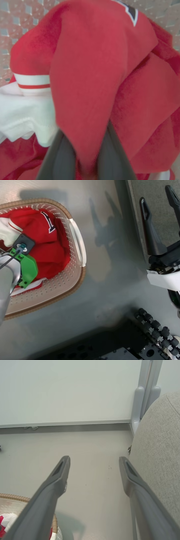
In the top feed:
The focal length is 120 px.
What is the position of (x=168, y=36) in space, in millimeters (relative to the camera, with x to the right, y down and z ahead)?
(76, -51, 119)

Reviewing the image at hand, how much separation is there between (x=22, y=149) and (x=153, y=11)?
0.178 meters

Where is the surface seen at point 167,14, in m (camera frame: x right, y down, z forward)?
(0.066, -0.064, 0.104)

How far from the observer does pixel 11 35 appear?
0.088m

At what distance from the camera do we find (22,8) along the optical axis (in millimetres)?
80

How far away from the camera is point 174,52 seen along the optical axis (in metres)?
0.126

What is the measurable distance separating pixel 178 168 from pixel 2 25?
21.6cm

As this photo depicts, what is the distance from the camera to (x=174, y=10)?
98 millimetres

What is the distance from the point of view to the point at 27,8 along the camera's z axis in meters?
0.083

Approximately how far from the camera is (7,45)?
9.2 cm

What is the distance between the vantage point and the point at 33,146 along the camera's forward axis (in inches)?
4.58

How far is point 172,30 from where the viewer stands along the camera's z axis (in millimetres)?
113

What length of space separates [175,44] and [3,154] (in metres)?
0.200

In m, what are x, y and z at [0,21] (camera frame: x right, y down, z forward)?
(-0.058, -0.045, 0.074)

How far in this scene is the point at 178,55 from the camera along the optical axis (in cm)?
12.7
